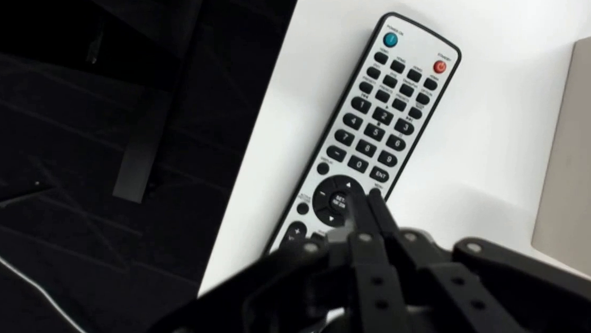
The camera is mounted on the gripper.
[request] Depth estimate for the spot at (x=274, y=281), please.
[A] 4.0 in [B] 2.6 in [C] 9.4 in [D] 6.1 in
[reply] [A]
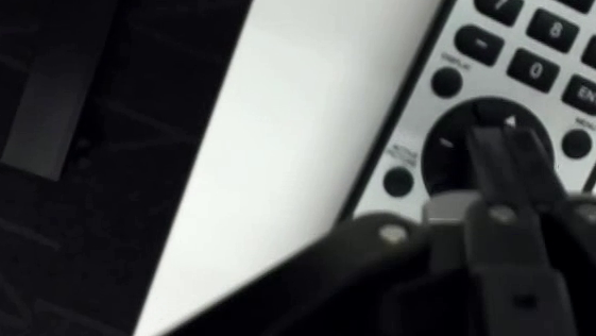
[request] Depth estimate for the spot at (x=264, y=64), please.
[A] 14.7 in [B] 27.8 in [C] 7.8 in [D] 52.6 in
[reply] [C]
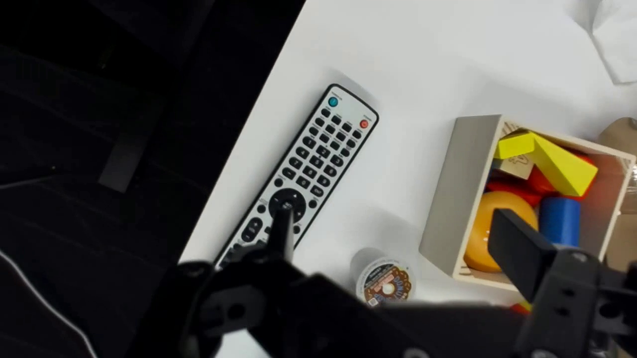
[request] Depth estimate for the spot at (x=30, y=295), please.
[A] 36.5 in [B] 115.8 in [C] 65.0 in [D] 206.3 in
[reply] [A]
